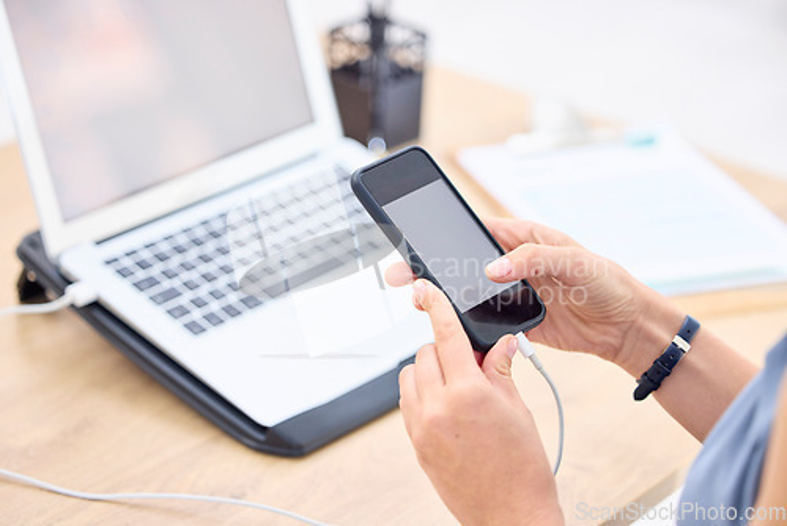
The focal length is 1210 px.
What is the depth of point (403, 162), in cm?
82.6
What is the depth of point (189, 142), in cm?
96.4
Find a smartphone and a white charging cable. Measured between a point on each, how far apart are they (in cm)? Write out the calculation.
Smartphone: at (446, 243), depth ≈ 81.8 cm
White charging cable: at (539, 367), depth ≈ 82.2 cm
Difference across the image ≈ 10.5 cm
Depth difference = 82.2 - 81.8 = 0.4 cm
Straight-line distance = sqrt(difference across the image^2 + depth difference^2) = sqrt(10.5^2 + 0.4^2) = 10.5 cm
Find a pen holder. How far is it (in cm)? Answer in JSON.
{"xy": [378, 79], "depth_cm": 113.8}
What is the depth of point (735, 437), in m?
0.674
